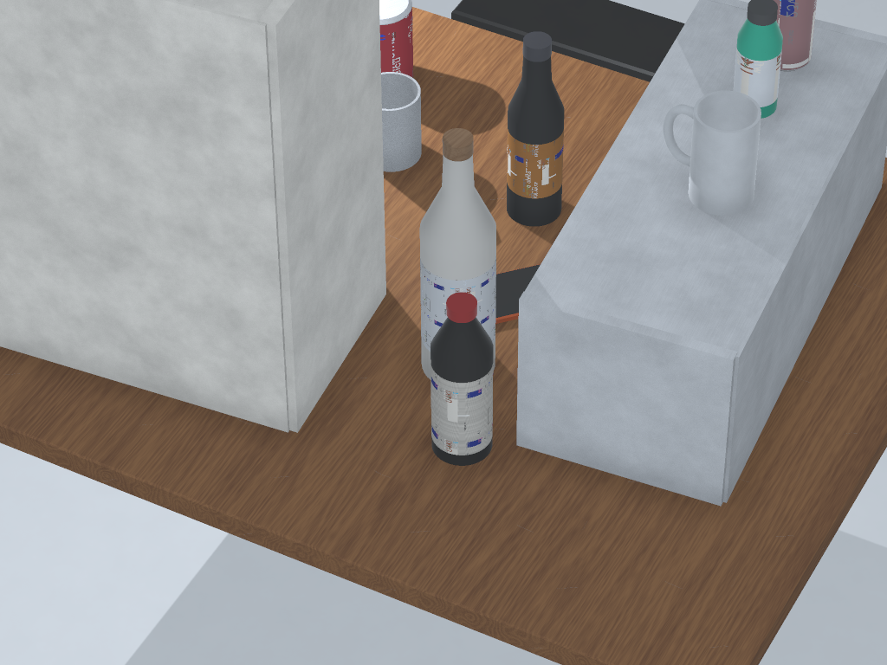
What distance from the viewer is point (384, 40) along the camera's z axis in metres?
3.371

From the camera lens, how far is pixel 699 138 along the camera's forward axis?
2929 millimetres

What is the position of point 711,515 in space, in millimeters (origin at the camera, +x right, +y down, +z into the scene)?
(263, 179, 2954)

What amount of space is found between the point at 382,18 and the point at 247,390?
0.542 meters

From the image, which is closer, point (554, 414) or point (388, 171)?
point (554, 414)

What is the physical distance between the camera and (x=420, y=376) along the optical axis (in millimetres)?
3098

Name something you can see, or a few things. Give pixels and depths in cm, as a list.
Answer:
- bottle [462, 385]: 292.8 cm

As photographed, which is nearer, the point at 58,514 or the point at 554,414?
the point at 554,414

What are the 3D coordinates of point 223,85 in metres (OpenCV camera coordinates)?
(-0.201, -0.226, 2.756)

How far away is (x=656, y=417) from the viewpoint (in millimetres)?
2919

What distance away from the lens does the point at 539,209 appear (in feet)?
10.664

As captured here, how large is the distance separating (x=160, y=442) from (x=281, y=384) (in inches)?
5.55

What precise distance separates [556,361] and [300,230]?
0.279 m

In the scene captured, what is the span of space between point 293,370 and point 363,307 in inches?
6.88

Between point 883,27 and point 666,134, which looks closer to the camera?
point 666,134

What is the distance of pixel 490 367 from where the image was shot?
293.7 centimetres

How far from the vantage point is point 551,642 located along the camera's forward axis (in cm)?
283.9

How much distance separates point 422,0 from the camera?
16.622ft
